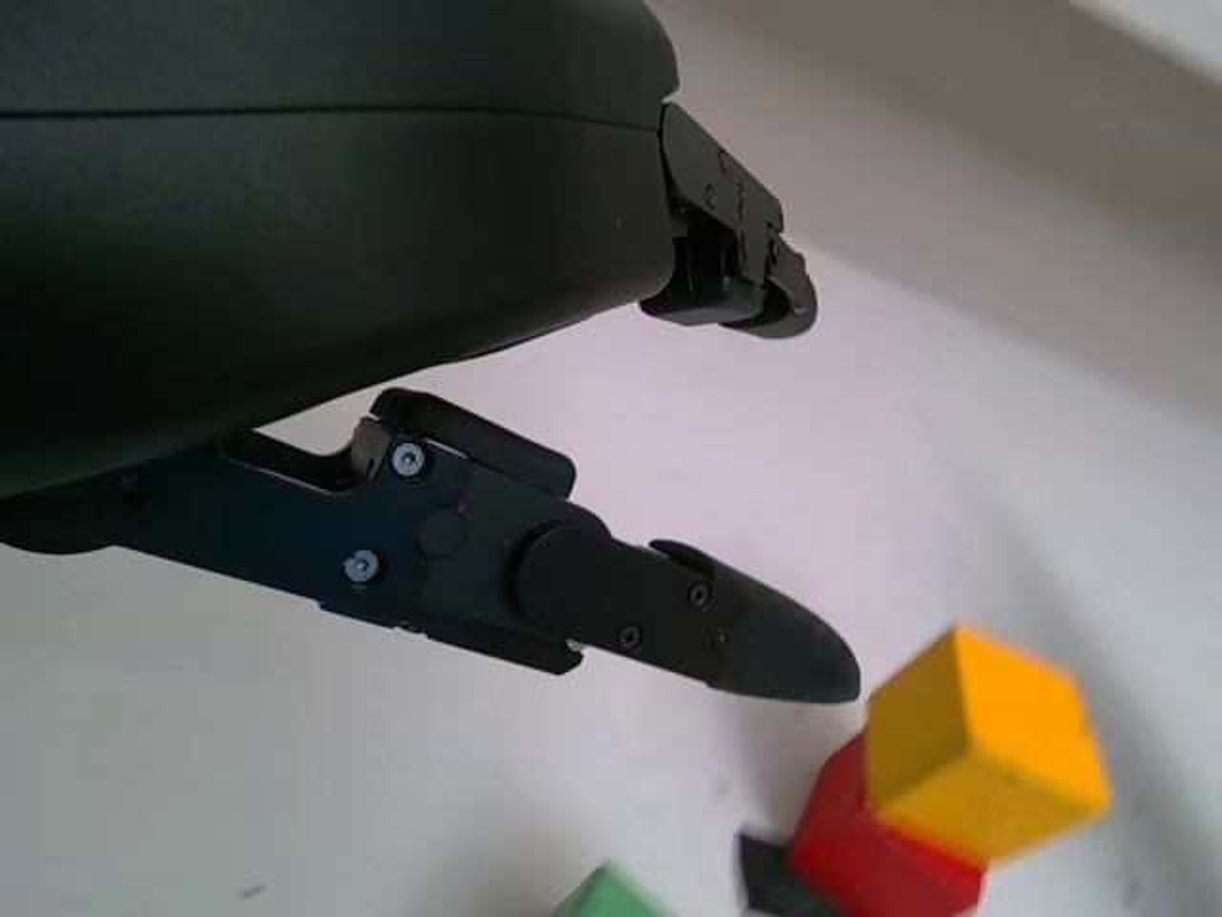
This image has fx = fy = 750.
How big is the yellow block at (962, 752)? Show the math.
Actual size ≈ 7.1 cm
Endpoints: (870, 795), (1081, 697)
Size in pixels = sqrt((1081 - 870)^2 + (795 - 697)^2) = 233 px
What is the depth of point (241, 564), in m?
0.075
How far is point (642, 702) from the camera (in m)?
0.287
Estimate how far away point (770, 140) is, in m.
0.570
